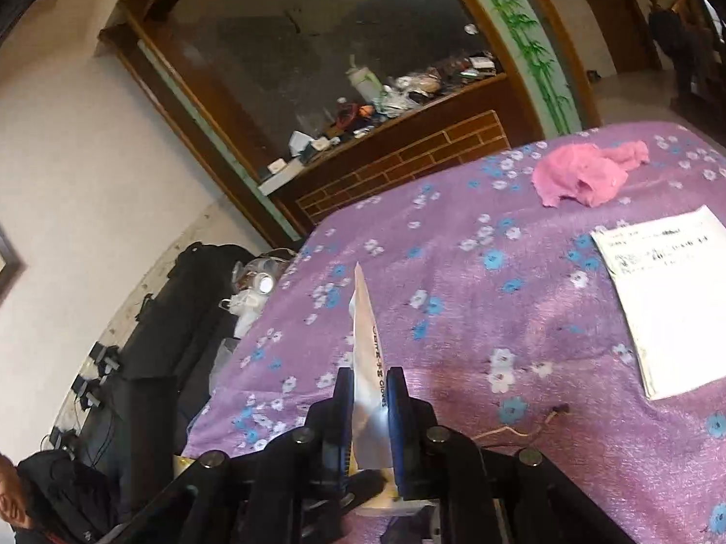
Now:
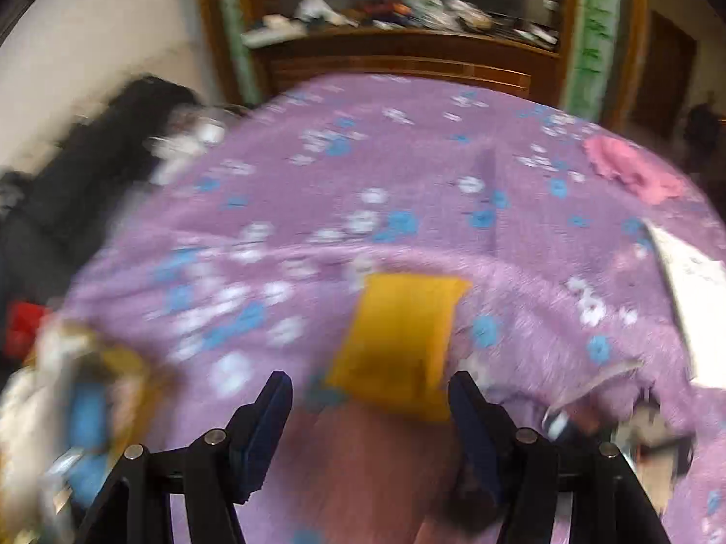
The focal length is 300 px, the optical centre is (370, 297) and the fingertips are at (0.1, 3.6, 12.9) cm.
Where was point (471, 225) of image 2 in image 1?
[413, 339]
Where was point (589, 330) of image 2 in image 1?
[499, 398]
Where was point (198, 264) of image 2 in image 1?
[256, 414]
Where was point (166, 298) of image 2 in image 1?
[244, 436]
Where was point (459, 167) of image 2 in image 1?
[412, 284]
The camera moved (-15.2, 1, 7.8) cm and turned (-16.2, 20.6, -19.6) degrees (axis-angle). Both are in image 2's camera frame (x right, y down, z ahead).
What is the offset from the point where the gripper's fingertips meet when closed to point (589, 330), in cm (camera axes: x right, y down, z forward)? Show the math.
Same point in image 1: (499, 398)
Lens distortion: too large to triangulate
Estimated depth ≈ 16.7 cm
Right of the camera ≈ 15.2 cm
Down from the camera ≈ 2.3 cm
From the fingertips = (right, down, depth) - fingertips = (15.2, 2.3, 16.7) - (0.1, 3.6, 12.9) = (15.1, -1.3, 3.8) cm
Between the fingers? no
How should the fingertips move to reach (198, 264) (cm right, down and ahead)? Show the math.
Same point in image 1: (256, 414)
Lens distortion: too large to triangulate
Estimated depth ≈ 20.8 cm
Right of the camera ≈ -13.7 cm
Down from the camera ≈ -2.6 cm
From the fingertips = (right, down, depth) - fingertips = (-13.7, -2.6, 20.8) - (0.1, 3.6, 12.9) = (-13.8, -6.2, 7.9) cm
Between the fingers? no
